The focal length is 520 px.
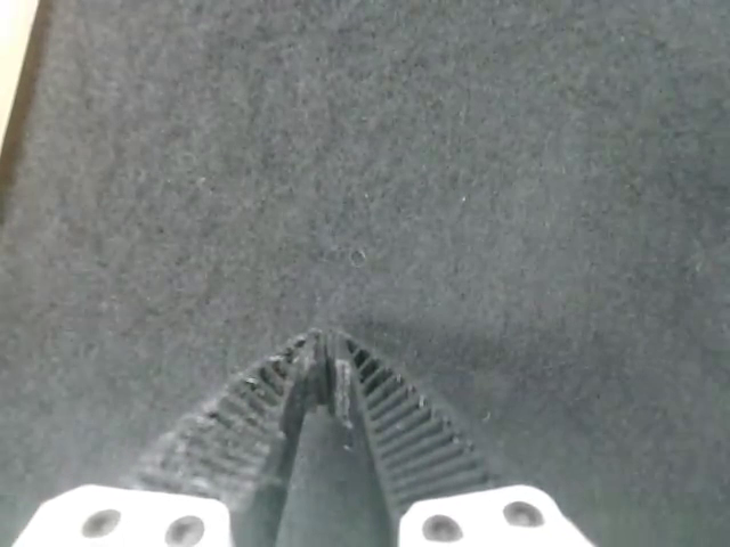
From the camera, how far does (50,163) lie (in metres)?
0.138

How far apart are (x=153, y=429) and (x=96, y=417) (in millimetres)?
15

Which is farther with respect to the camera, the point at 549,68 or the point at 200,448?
the point at 549,68

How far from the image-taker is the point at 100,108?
139 millimetres

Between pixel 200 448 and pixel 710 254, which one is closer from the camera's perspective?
pixel 200 448

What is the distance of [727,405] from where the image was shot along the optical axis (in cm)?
13.8

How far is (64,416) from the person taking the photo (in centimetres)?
13.3

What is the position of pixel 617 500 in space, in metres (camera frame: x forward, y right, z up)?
(0.135, 0.067, -0.061)

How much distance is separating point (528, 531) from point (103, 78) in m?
0.144

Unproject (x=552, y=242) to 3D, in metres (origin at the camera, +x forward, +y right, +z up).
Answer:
(0.139, 0.052, 0.006)

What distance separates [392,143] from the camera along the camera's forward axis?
0.140 meters

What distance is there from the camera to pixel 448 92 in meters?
0.141

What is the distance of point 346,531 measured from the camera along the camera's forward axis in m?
0.133

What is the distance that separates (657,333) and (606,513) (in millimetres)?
49

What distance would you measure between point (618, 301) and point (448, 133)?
0.064 metres

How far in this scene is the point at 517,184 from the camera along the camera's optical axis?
140 millimetres

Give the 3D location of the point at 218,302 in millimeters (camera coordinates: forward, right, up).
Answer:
(136, -37, -10)

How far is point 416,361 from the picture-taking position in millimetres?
137

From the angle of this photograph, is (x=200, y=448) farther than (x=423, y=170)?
No

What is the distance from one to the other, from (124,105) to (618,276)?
140mm
